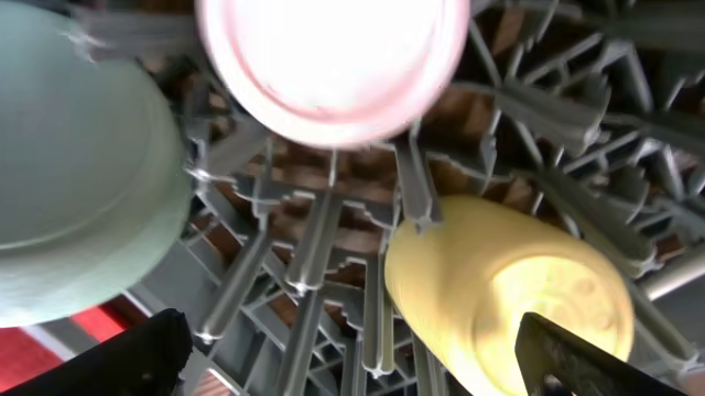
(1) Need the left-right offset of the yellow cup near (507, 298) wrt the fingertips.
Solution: right by 5.2 centimeters
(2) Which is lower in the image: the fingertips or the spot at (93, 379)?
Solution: the spot at (93, 379)
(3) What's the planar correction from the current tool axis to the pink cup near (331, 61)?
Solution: left by 0.4 centimeters; up by 6.6 centimeters
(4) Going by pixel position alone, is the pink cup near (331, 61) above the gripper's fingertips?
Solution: yes
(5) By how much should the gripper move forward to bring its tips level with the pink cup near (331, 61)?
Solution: 0.7 centimeters
